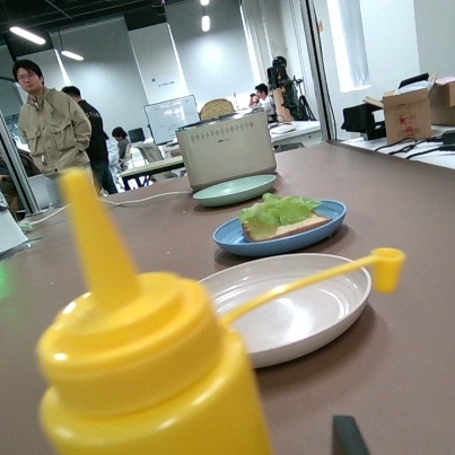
[request] For a straight-on approach to the bottle at (160, 419), what lateral and vertical repositioning does the gripper need first, in cm?
[reply] left 1.0cm, then up 3.9cm
